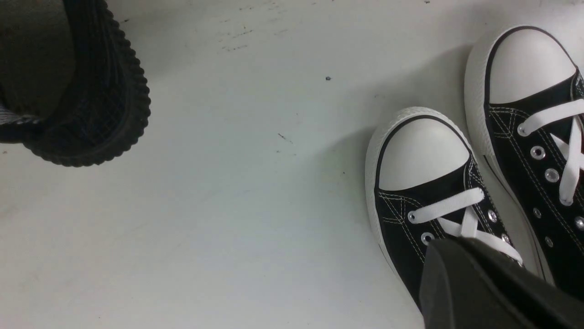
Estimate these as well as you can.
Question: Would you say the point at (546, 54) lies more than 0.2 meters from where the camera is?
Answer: Yes.

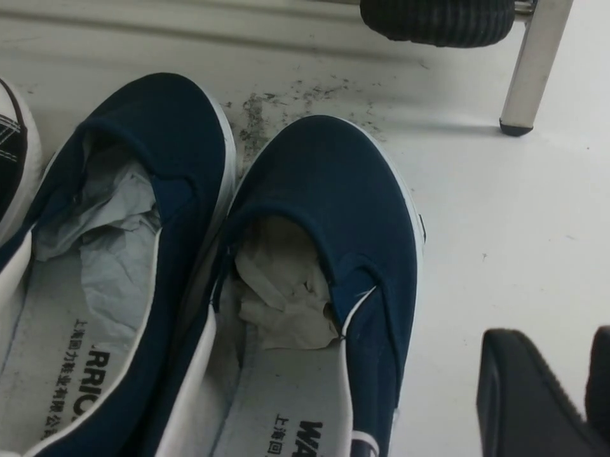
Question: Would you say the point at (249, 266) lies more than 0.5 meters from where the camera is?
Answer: No.

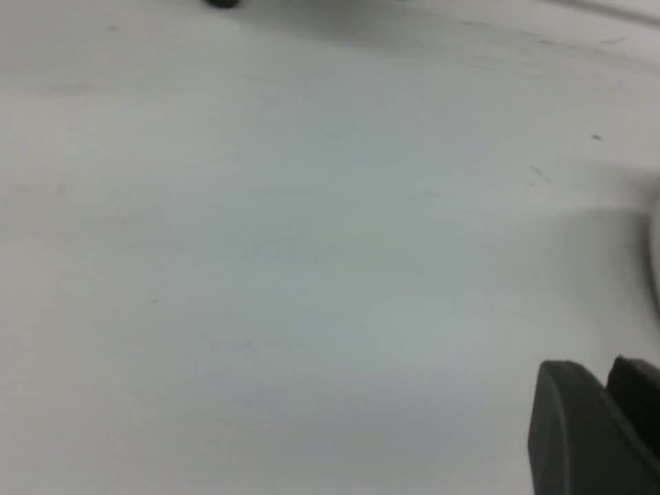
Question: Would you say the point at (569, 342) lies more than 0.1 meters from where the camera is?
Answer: Yes.

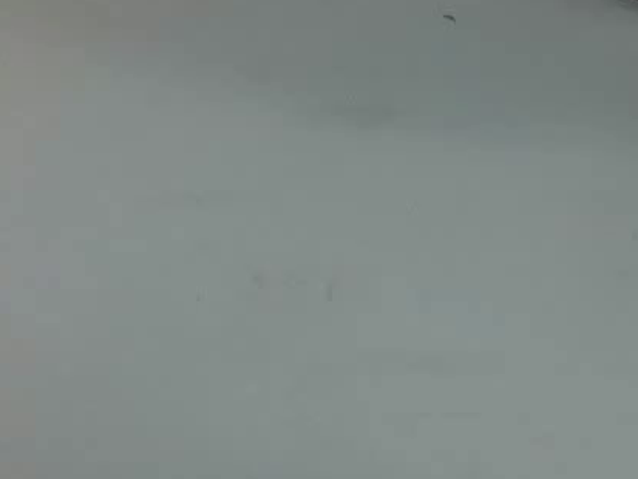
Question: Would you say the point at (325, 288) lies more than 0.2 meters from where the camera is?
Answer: Yes.

